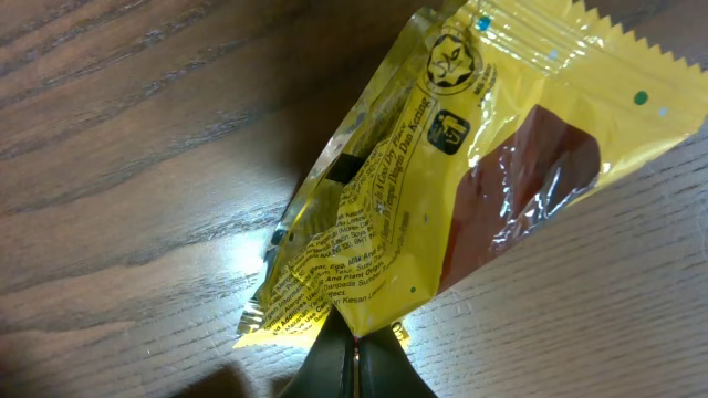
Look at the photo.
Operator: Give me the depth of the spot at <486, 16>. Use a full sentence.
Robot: From the viewpoint of this photo, the spot at <486, 16> is 6.8 cm away.
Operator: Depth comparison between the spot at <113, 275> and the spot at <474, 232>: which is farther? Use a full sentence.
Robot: Depth comparison of the spot at <113, 275> and the spot at <474, 232>: the farther is the spot at <113, 275>.
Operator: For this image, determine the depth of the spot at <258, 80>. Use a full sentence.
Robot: The spot at <258, 80> sits 9.3 cm from the camera.
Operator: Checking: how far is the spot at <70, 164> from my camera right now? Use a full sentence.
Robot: The spot at <70, 164> has a depth from the camera of 10.2 cm.
